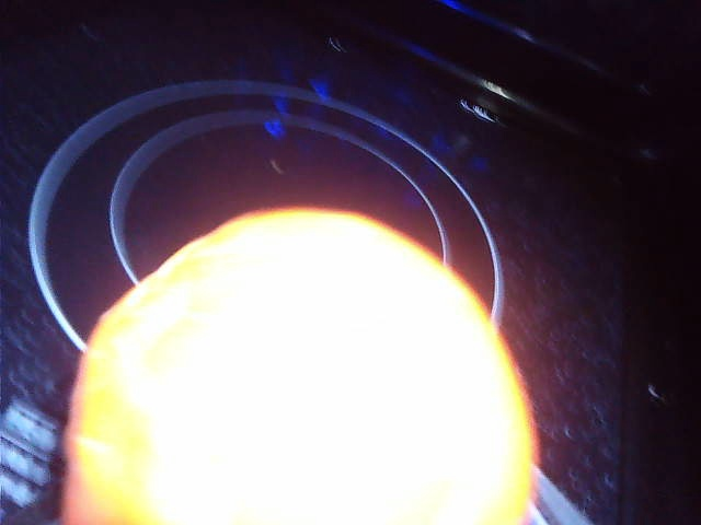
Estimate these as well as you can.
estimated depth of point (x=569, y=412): 0.151 m
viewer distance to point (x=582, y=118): 0.276 m
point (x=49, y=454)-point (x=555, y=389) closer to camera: Point (x=49, y=454)
